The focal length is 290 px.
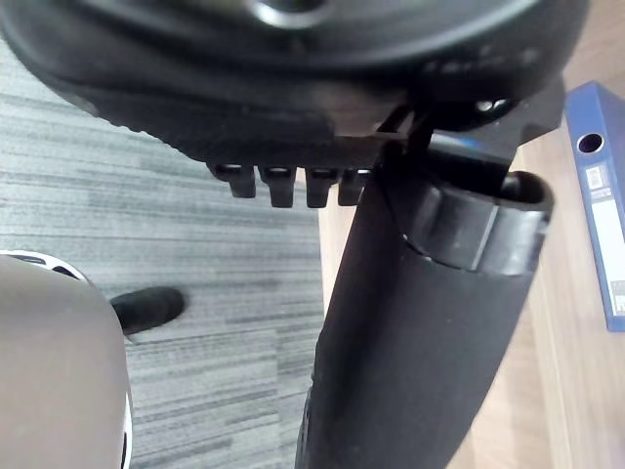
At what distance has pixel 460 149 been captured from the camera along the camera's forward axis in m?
0.046

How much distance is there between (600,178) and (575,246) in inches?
3.90

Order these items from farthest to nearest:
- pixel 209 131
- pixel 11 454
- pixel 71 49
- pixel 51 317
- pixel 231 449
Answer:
pixel 231 449 > pixel 51 317 > pixel 11 454 > pixel 209 131 > pixel 71 49

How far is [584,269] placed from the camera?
0.333m

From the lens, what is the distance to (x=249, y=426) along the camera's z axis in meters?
0.579

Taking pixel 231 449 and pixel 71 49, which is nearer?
pixel 71 49

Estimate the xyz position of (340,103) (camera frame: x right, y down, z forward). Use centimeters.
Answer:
(0.2, -2.3, 4.6)

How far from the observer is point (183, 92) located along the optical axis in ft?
0.142

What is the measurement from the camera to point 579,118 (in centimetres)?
36.9

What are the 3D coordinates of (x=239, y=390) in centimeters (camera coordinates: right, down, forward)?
(-16.8, 27.6, 58.2)

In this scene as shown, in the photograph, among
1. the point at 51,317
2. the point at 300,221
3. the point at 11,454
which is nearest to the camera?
the point at 11,454

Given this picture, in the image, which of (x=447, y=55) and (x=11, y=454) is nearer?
(x=447, y=55)

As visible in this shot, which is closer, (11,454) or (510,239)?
(510,239)

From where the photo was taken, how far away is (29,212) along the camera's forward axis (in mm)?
478

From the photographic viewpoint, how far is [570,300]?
1.013ft

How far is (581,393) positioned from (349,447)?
357mm

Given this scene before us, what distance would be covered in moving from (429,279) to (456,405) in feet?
0.083

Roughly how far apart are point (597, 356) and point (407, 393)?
39.7cm

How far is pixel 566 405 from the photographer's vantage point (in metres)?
0.277

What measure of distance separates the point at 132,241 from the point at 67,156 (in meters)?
0.180

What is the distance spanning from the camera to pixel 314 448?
0.071 m

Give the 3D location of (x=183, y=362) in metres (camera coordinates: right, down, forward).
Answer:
(-0.263, 0.208, 0.546)
